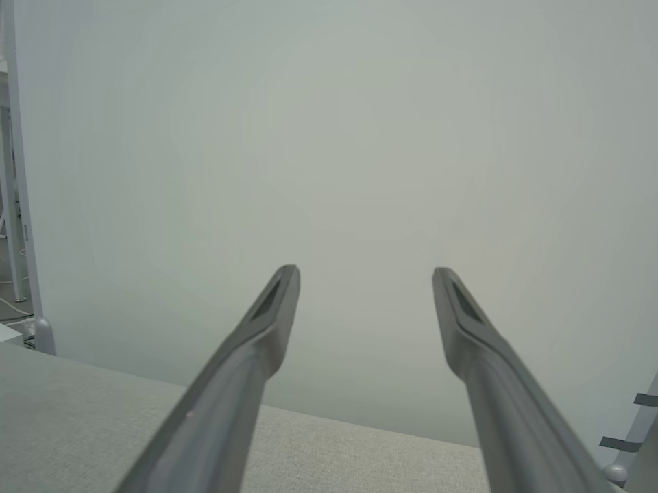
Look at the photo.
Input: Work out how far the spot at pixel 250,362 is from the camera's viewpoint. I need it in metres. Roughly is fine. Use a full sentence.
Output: The depth of the spot at pixel 250,362 is 0.08 metres.
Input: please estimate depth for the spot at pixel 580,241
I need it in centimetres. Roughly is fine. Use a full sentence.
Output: From the viewpoint of this photo, the spot at pixel 580,241 is 46 centimetres away.
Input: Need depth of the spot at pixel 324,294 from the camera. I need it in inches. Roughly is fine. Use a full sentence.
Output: Along the camera's viewing axis, the spot at pixel 324,294 is 23 inches out.
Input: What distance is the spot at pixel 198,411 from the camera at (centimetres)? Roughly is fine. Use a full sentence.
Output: The camera is separated from the spot at pixel 198,411 by 6 centimetres.
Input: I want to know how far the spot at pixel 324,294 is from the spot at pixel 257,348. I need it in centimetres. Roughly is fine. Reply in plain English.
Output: Straight-line distance, the spot at pixel 324,294 to the spot at pixel 257,348: 50 centimetres.
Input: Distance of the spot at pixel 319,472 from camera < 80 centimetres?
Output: Yes.
